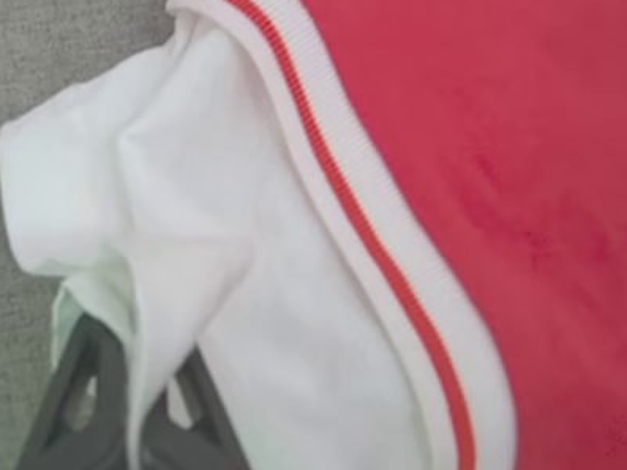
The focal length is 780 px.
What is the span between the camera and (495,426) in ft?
0.49

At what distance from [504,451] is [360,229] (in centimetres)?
4.7

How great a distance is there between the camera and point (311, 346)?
142 millimetres

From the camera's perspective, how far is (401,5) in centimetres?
17.2

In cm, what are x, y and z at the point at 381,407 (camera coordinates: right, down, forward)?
(1.1, 3.0, 14.5)

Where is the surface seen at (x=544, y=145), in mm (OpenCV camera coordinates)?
(46, -19, 174)

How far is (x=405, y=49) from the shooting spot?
17.0 centimetres

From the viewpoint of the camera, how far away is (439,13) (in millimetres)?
175

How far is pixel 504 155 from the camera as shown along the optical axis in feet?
0.56

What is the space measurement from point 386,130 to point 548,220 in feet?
0.13

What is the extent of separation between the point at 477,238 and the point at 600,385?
0.03 m

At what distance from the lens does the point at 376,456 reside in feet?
0.47

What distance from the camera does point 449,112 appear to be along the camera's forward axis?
0.556 feet

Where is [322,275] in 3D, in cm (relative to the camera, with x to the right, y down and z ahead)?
(0.1, 0.7, 14.5)

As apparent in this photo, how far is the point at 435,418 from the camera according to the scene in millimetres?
146
